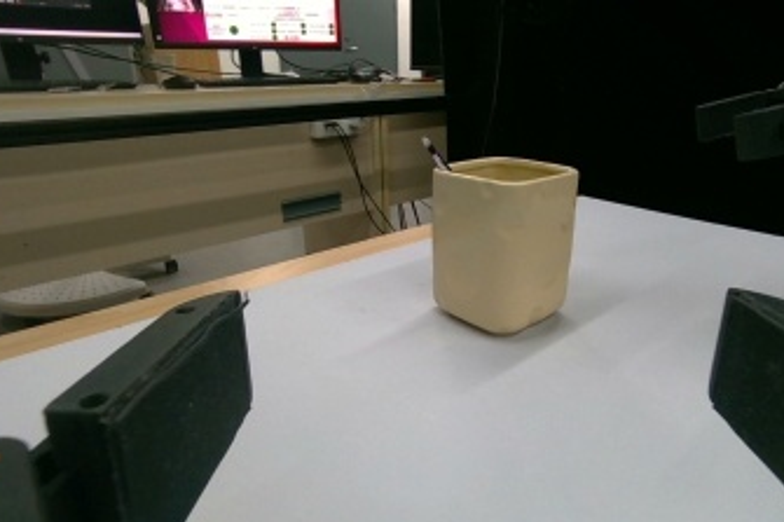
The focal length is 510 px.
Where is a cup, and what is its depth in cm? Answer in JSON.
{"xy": [504, 197], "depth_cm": 31.2}
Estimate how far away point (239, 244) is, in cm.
235.7
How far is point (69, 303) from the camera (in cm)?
160.4
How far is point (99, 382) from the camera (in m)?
0.063
